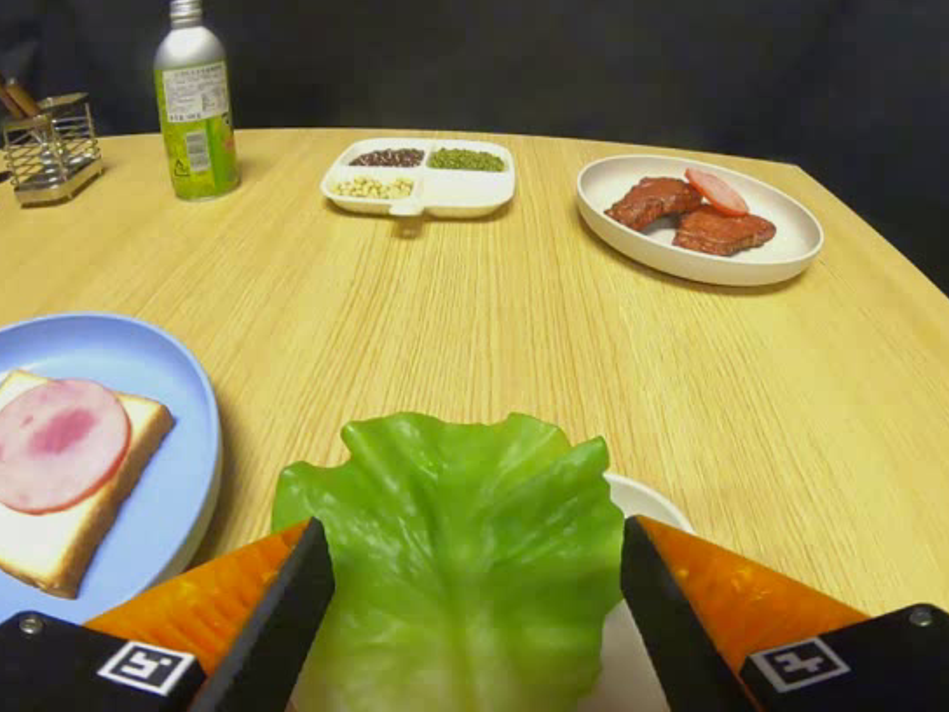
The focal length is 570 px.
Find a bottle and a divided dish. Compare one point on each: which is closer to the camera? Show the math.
Bottle: pixel (194, 102), depth: about 40.9 cm
Divided dish: pixel (419, 175), depth: about 47.8 cm
Depths: 40.9 < 47.8
Closer: bottle
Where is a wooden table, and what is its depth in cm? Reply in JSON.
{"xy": [431, 332], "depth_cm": 31.9}
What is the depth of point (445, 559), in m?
0.14
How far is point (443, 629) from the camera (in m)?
0.13
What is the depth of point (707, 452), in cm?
24.4
